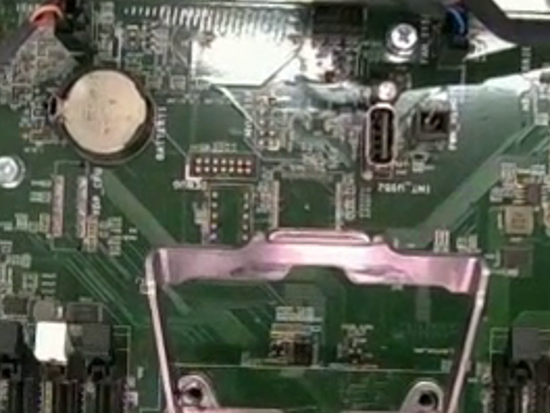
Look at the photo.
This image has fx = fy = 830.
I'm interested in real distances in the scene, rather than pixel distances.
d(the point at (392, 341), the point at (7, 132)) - 4.2 in
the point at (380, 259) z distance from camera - 7.8 in
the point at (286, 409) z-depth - 7.6 in
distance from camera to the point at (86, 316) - 7.8 in
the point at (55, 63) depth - 8.2 in
